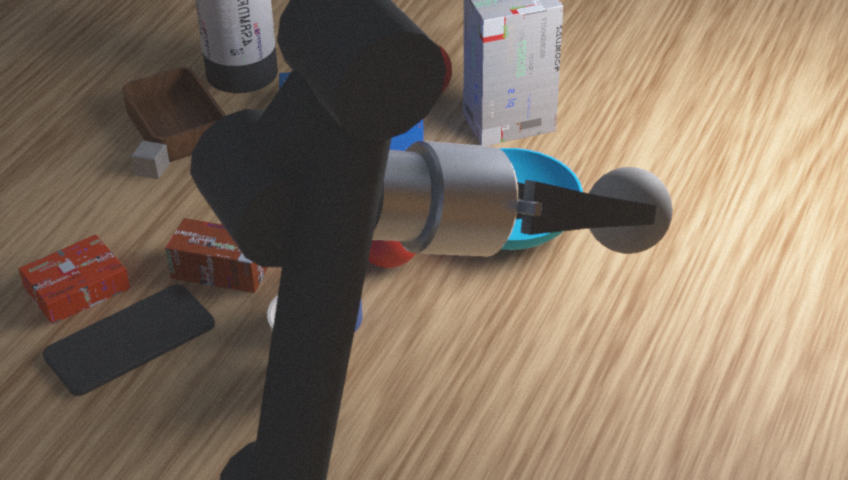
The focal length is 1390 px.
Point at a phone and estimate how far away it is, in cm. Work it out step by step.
Location: (128, 339)
Endpoints: (56, 374), (199, 303)
Apparent size = √((199 − 56)² + (374 − 303)²) = 160 px
Actual size ≈ 15.6 cm
Distance from the camera = focal length × actual size / apparent size = 1390 × 15.6 / 160 = 135.5 cm
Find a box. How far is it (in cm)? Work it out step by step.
Location: (511, 67)
Endpoints: (463, 73), (558, 73)
Apparent size = 558 − 463 = 95 px
Actual size ≈ 10.8 cm
Distance from the camera = focal length × actual size / apparent size = 1390 × 10.8 / 95 = 158.0 cm
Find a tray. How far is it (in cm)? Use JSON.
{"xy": [171, 109], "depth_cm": 164.4}
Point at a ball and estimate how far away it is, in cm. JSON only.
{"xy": [634, 191], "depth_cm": 103.3}
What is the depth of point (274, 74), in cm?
169.0
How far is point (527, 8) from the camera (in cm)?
149.0
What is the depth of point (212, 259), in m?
1.390
